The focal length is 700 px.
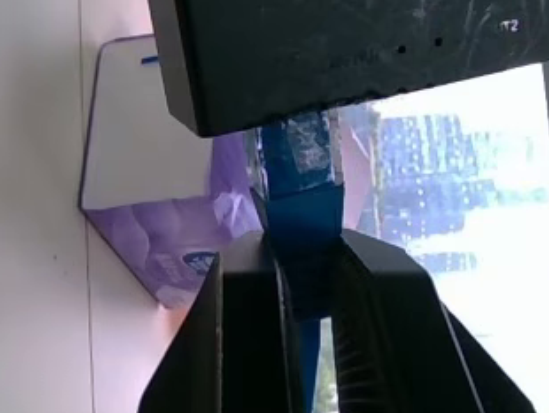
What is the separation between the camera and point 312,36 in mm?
75

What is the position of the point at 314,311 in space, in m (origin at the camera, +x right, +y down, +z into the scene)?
(0.005, 0.014, 0.095)

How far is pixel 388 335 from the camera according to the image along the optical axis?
72 millimetres

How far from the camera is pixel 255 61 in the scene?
74 mm

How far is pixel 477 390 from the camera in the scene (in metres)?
0.070

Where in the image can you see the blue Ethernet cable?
(298,162)

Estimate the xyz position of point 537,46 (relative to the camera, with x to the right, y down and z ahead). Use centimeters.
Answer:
(3.0, -1.8, 8.4)

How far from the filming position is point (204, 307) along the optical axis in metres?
0.077

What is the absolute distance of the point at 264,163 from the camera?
0.280 ft

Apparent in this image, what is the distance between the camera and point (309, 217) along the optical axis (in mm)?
90

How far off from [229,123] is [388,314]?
0.026 metres

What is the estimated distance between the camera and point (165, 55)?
0.258 feet
